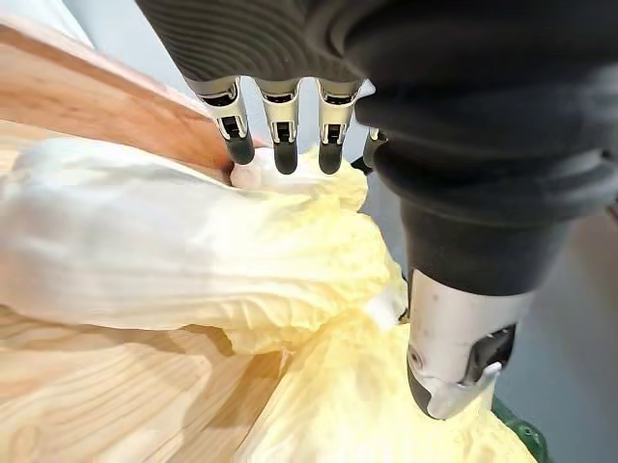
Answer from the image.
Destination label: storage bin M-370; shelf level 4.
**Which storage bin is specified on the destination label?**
Storage bin M-370.

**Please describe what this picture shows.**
A black and silver robotic hand is positioned above pale yellow and white Chinese cabbages, with a light wooden surface beneath and beside them.

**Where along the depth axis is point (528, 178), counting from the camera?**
The camera is 5.0 cm from point (528, 178).

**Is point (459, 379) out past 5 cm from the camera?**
Yes

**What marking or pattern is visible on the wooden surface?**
The wooden surface displays a natural wood grain pattern.

